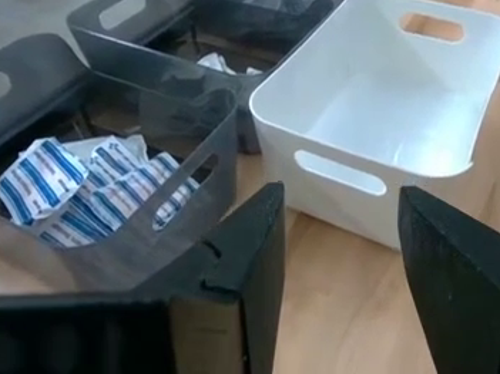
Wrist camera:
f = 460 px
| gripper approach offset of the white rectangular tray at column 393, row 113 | 28 cm |
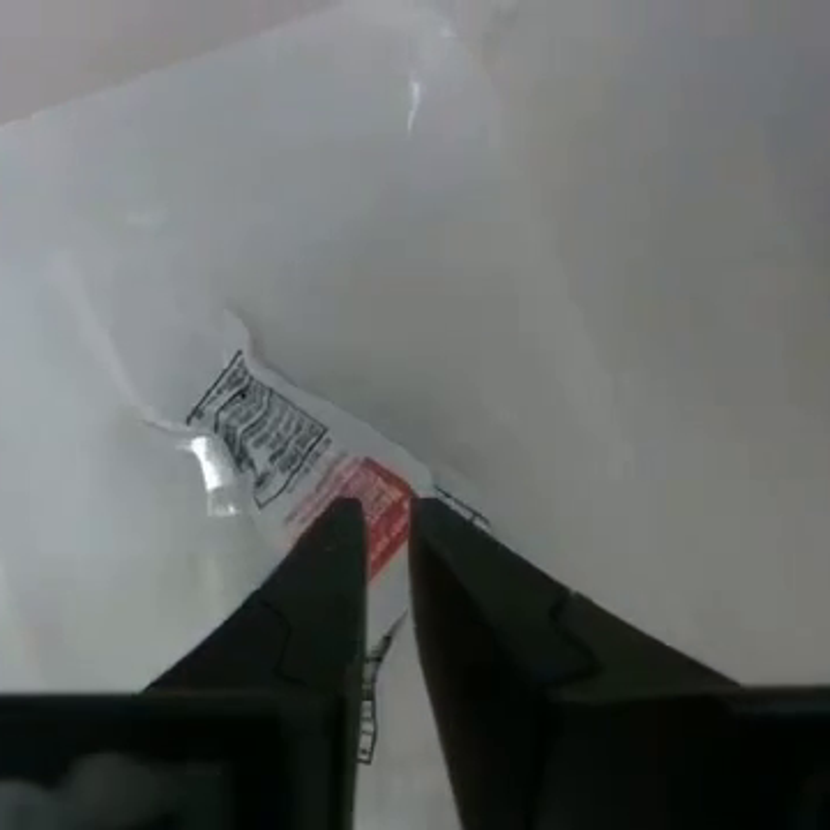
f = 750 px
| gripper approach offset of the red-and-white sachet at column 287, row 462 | 4 cm |
